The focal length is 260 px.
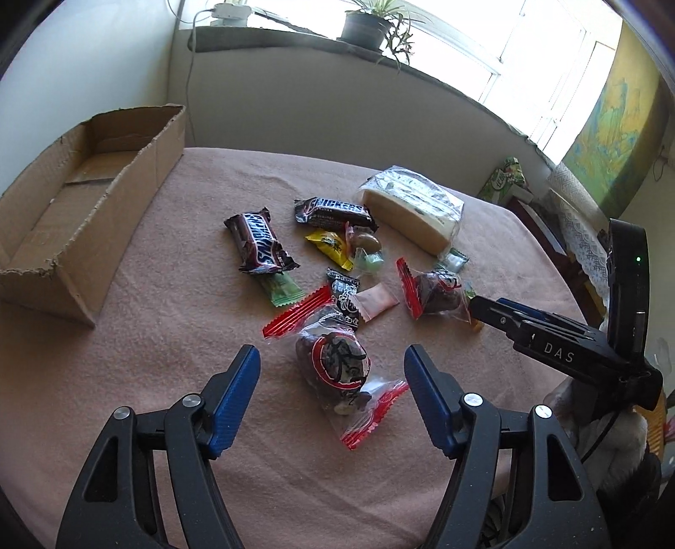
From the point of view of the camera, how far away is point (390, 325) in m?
0.184

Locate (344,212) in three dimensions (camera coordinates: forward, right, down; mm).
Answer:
(224, 10, -61)

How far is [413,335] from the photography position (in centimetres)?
18.3

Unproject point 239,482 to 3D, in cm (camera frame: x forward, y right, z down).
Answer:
(9.3, -4.6, 9.9)

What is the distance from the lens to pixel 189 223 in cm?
19.0

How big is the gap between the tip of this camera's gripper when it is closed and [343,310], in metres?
0.046

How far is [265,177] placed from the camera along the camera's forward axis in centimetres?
25.6

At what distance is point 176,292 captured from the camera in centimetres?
15.0

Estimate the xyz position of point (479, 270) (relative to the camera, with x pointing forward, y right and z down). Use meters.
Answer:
(0.266, 0.170, -0.011)

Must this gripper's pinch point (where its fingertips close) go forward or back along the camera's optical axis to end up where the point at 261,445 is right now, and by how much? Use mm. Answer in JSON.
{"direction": "back", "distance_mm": 22}

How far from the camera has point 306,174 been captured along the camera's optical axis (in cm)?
28.4

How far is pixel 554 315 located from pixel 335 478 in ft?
0.726

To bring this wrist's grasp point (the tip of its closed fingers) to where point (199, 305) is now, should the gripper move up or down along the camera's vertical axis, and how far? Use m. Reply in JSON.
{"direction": "up", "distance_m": 0.019}

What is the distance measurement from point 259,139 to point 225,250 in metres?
0.583

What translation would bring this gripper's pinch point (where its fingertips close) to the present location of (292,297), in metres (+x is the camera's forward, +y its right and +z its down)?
(0.041, -0.027, -0.024)

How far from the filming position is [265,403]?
0.407 feet

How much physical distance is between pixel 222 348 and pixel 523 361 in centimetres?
26.0

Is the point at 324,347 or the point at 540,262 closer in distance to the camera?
the point at 324,347

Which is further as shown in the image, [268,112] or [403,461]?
[268,112]

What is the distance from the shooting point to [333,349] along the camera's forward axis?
12.8cm

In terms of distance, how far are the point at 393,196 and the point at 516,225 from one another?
347 millimetres

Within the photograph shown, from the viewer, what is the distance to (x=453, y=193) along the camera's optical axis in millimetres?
387

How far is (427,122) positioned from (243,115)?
541 millimetres

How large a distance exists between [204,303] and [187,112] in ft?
2.147

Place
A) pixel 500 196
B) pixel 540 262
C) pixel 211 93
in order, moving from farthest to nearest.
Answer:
pixel 500 196 > pixel 211 93 > pixel 540 262

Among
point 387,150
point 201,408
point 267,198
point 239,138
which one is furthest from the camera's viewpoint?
point 387,150
